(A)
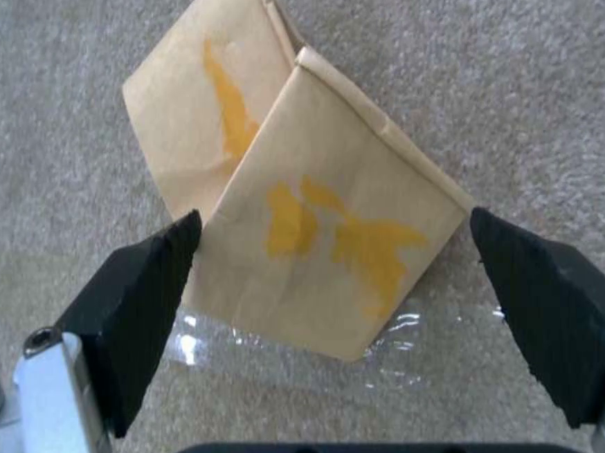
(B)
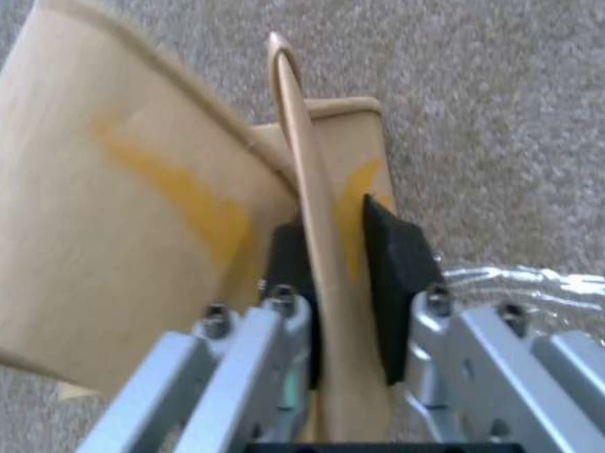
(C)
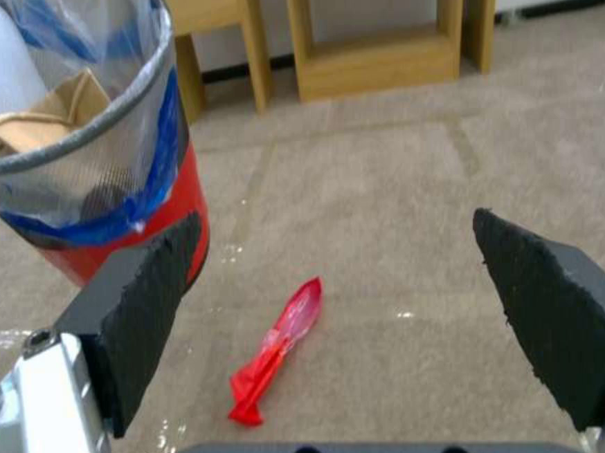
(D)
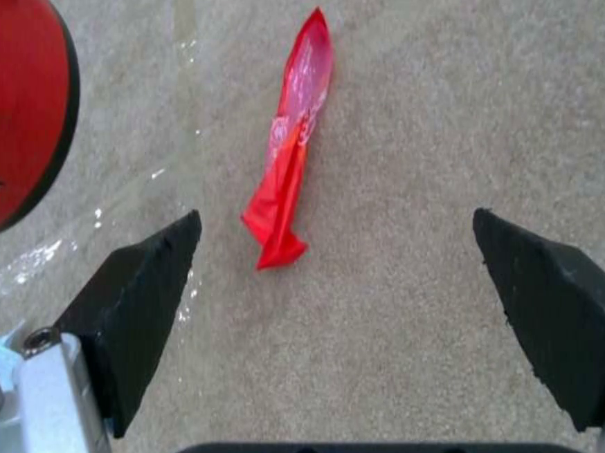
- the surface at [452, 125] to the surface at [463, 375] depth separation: 6 cm
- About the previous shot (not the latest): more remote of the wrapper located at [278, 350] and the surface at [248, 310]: the surface at [248, 310]
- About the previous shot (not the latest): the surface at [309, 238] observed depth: 73 cm
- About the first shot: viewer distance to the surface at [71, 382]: 6 cm
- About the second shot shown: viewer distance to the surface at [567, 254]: 14 cm
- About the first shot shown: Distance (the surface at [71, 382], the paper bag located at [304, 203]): 8 cm
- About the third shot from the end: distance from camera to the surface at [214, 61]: 20 cm
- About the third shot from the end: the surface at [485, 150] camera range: 15 cm
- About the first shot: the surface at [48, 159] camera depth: 27 cm
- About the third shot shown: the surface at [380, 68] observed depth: 123 cm
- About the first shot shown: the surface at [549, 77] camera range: 16 cm
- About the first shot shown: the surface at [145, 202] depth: 24 cm
